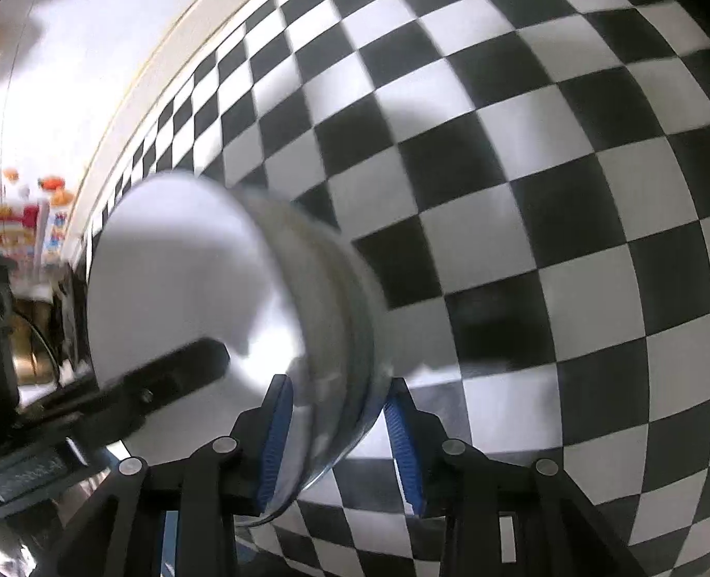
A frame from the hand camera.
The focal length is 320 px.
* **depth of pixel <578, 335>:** 9.8 cm.
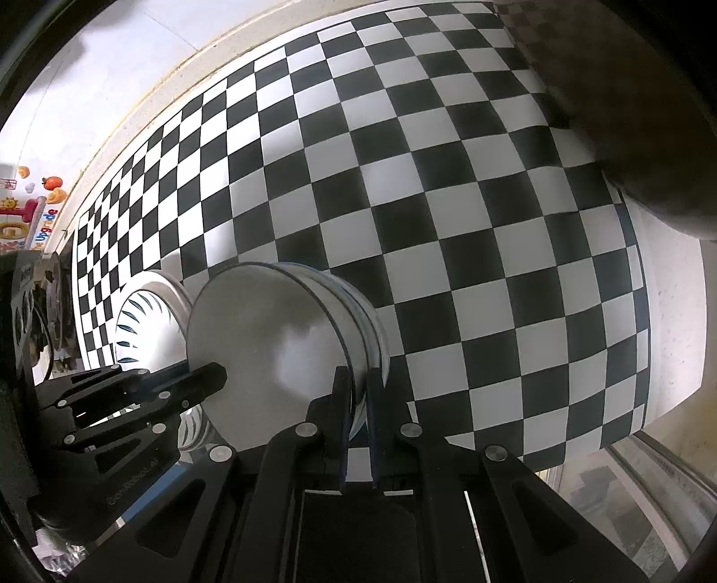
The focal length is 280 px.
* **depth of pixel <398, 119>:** 20.3 cm.
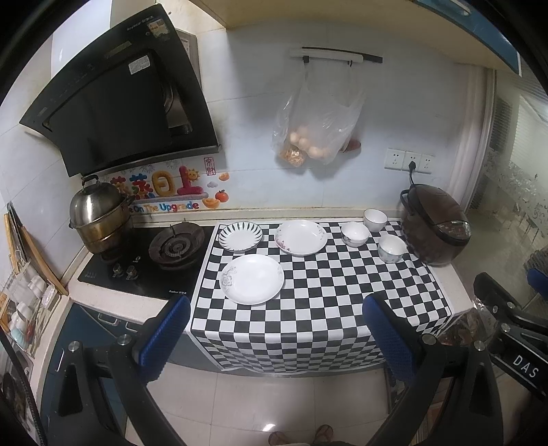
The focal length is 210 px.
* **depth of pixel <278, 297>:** 62.1 cm.
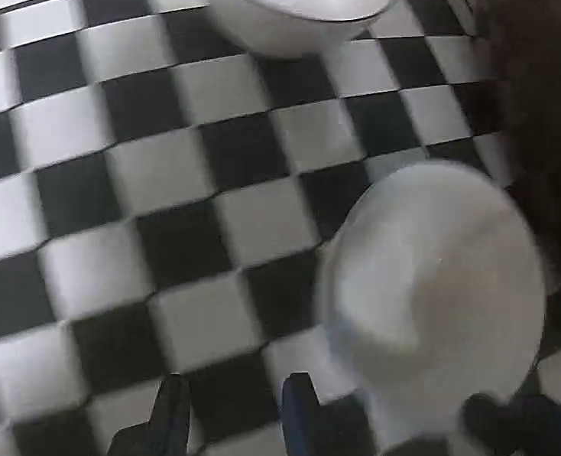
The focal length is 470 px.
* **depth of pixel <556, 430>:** 18.3 cm.
